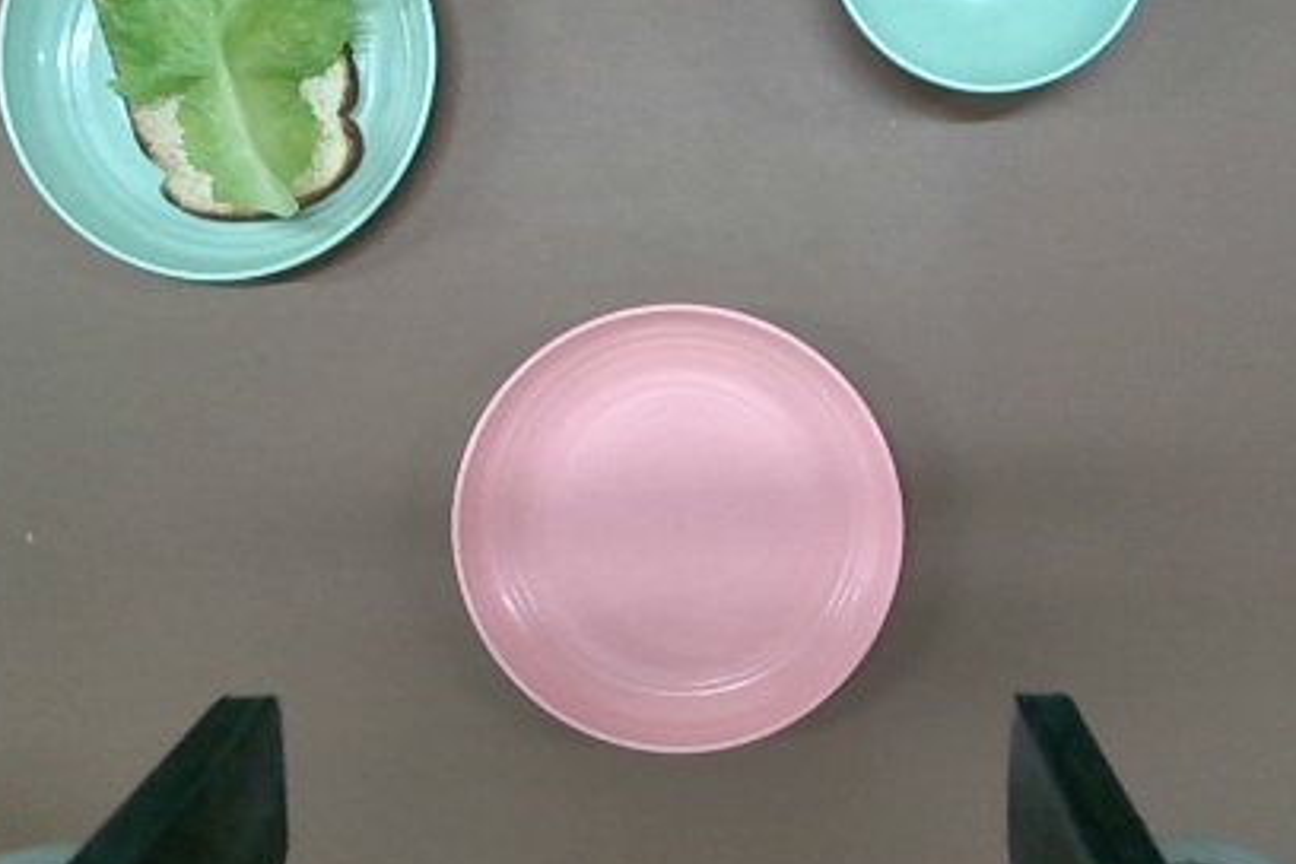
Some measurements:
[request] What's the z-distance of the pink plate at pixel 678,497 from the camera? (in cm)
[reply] About 56.0 cm.
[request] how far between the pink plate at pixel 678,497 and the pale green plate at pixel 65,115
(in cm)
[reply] About 32.8 cm.
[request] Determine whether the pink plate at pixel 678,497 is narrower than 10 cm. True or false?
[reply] False.
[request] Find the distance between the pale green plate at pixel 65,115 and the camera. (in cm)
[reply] About 55.6 cm.
